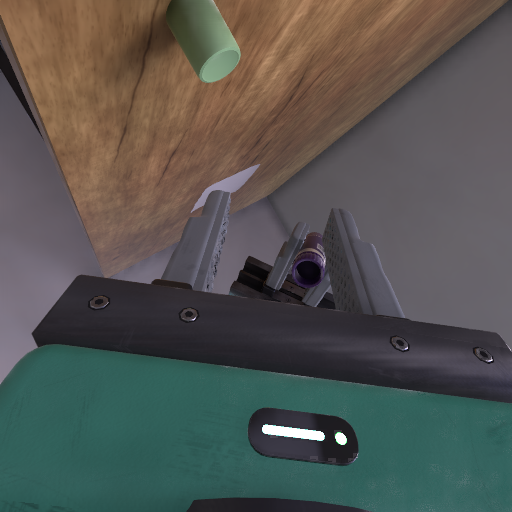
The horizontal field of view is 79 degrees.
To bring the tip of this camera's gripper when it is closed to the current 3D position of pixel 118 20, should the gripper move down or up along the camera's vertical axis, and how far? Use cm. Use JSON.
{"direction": "up", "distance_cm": 7.9}

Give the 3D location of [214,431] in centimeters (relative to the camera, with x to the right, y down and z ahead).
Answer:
(-0.7, 2.9, 5.2)

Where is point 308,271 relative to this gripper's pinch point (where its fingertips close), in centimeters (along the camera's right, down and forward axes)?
(2.8, 3.2, 7.2)

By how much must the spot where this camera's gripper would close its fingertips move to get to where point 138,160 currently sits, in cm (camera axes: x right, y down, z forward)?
(-11.3, -6.2, 10.7)

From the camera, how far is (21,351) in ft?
2.590

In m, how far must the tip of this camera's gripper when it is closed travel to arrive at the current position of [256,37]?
0.122

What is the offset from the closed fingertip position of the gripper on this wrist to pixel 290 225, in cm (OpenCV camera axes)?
(11.2, -8.9, 95.6)

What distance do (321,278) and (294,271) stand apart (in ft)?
0.065

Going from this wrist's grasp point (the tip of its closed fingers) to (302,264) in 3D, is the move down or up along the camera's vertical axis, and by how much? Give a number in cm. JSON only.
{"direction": "down", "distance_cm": 2.7}

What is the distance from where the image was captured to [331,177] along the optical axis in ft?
2.798

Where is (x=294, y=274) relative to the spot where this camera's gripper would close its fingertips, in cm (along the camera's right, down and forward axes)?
(1.7, 3.4, 6.4)

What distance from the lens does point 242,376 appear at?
0.062 metres

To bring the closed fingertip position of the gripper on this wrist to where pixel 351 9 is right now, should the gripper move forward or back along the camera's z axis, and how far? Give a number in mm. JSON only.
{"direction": "forward", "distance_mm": 64}

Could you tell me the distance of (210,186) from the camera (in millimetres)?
503

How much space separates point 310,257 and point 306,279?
0.073 feet

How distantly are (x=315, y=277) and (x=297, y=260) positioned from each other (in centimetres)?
2.3

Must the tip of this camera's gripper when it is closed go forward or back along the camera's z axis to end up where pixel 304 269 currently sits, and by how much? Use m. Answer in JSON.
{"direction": "forward", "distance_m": 0.073}

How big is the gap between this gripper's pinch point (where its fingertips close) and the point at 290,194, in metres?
0.894

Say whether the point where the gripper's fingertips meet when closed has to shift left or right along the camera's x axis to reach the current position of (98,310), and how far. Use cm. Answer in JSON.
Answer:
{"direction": "left", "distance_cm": 4.7}

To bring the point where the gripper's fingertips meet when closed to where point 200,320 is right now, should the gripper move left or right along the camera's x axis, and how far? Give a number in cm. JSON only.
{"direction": "left", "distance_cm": 2.4}
